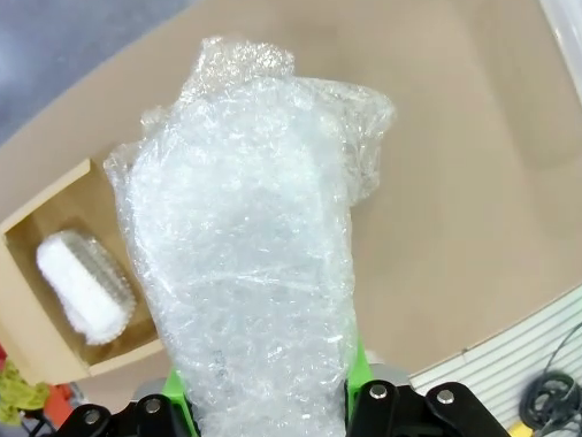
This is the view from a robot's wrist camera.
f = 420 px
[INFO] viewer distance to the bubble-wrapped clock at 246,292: 10.0 cm
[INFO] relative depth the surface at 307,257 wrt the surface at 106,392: -51.3 cm
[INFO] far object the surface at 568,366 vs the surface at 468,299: The surface at 568,366
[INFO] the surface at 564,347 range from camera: 71.5 cm
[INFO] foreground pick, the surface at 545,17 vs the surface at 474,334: The surface at 545,17
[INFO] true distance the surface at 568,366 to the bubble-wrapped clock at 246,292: 92.4 cm
